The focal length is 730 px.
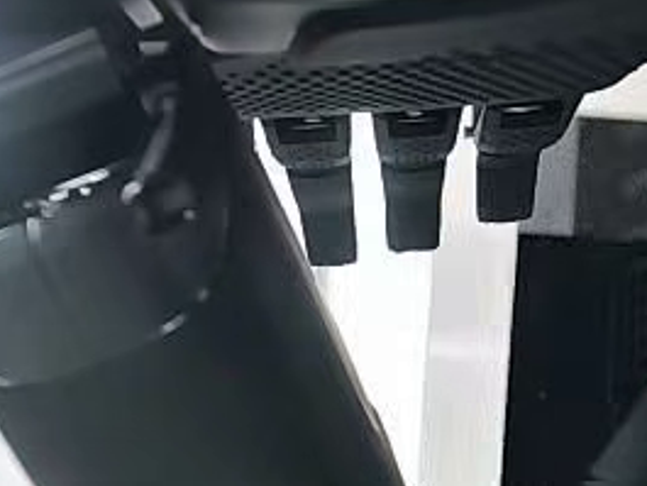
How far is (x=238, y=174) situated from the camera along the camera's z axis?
0.219 ft

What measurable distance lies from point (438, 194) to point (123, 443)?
0.106m

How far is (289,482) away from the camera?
0.235 ft

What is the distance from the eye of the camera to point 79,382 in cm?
6.2

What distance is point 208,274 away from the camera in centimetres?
6.4

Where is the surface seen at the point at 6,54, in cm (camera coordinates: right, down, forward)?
(-2.4, -1.4, 5.7)

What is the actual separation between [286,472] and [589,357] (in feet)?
1.157

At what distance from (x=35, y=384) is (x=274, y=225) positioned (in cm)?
2.6

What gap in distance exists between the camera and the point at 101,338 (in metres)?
0.061

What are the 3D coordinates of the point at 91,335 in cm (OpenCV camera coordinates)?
(-1.9, 0.8, 6.0)

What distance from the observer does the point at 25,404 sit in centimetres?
6.4

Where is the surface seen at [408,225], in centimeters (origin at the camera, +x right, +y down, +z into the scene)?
(1.9, -0.4, 16.3)

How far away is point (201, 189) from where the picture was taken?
6.3 cm

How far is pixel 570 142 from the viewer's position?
1.290 ft

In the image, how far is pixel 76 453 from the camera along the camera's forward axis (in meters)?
0.065
